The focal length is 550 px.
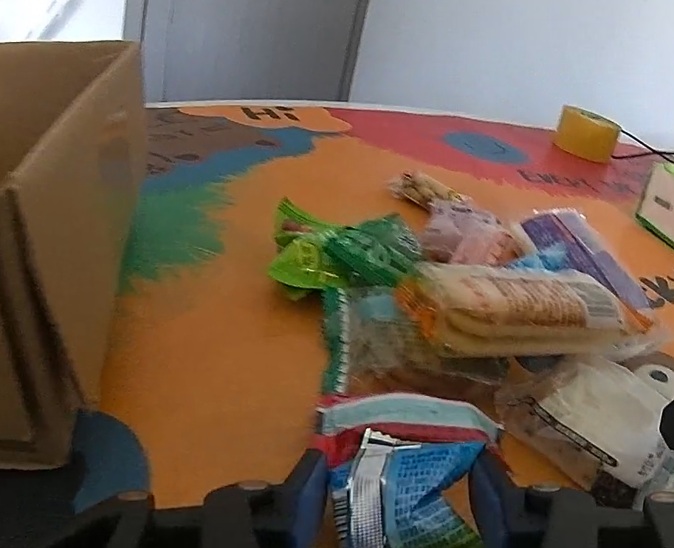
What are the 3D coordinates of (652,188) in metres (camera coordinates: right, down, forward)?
(0.273, -0.081, 0.421)

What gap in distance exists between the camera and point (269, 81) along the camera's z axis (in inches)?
75.51

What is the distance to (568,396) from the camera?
18.8cm

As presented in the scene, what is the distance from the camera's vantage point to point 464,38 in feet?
4.560

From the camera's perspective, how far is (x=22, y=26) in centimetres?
136.9

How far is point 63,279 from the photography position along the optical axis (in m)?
0.137

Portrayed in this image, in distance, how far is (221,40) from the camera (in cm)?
176.5

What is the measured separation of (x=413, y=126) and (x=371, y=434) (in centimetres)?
45.5

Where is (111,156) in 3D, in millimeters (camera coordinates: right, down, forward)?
(-88, -47, 199)

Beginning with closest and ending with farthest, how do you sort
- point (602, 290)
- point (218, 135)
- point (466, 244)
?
point (602, 290) → point (466, 244) → point (218, 135)

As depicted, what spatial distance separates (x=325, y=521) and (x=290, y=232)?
148mm

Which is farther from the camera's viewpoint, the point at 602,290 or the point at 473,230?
the point at 473,230

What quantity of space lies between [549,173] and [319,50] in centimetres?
162.3

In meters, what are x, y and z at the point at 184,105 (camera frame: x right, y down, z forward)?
(-0.151, -0.166, 0.508)

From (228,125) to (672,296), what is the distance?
1.256 ft

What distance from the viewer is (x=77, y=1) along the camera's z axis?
146.7 centimetres

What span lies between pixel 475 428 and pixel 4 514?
0.159 metres

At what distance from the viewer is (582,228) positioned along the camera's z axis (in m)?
0.306

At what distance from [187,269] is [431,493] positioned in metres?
0.177

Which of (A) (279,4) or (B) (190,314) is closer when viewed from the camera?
(B) (190,314)

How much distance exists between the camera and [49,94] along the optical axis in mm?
258

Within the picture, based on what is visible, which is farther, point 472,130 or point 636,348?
point 472,130

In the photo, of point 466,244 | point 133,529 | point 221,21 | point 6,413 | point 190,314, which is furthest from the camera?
point 221,21
